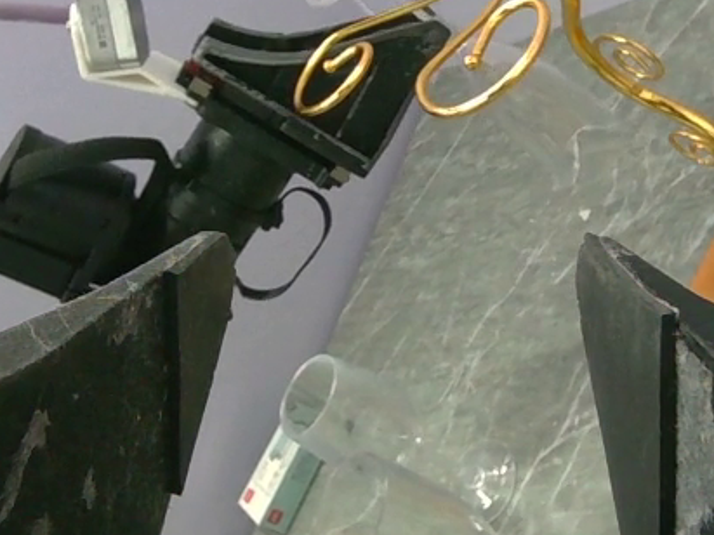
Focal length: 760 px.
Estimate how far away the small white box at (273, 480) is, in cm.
77.4
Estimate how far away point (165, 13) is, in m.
0.817
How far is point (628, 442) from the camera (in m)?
0.112
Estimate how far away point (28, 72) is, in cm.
71.4
